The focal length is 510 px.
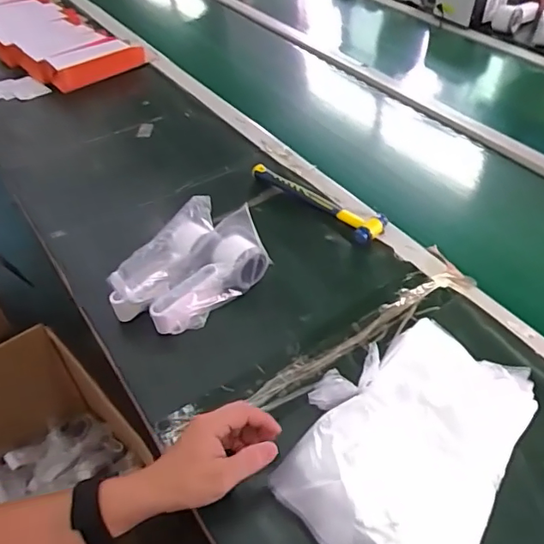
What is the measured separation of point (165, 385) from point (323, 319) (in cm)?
21.0

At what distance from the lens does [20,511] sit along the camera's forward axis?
44.6 cm

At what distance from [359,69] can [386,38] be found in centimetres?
45.1

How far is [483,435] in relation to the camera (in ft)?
1.607

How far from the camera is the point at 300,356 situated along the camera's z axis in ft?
2.009

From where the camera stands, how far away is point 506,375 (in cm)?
51.7

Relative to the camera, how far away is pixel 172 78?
1.163m

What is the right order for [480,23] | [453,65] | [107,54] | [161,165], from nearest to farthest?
[161,165]
[107,54]
[480,23]
[453,65]

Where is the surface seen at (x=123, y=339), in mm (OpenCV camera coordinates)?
(-189, 85, 652)

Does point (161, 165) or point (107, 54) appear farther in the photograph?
point (107, 54)

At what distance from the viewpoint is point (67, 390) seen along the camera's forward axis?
44.90 inches

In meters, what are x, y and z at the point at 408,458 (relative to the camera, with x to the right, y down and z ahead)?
(0.123, 0.169, 0.467)

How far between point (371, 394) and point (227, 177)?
49.1 cm

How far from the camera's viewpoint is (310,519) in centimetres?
45.9

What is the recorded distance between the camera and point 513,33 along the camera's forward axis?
1268 millimetres

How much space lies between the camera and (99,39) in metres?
1.163

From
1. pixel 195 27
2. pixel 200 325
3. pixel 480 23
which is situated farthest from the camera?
pixel 195 27

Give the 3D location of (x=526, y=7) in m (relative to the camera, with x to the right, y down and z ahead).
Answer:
(0.632, -0.657, 1.278)

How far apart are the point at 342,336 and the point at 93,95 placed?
31.73 inches

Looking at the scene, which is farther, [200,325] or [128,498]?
[200,325]

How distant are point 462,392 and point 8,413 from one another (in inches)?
40.14

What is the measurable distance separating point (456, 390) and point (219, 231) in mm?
345

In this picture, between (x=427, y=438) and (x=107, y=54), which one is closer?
(x=427, y=438)
